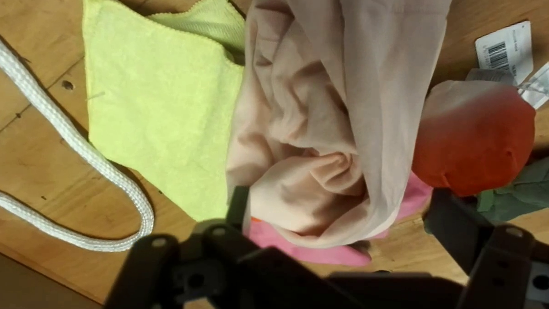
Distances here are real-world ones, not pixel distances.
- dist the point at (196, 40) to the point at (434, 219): 18.1 centimeters
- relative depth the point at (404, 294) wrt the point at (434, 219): -6.6 centimeters
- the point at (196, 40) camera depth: 22.7 centimeters
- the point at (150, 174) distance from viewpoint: 31.7 centimeters
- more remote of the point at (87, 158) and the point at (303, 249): the point at (303, 249)
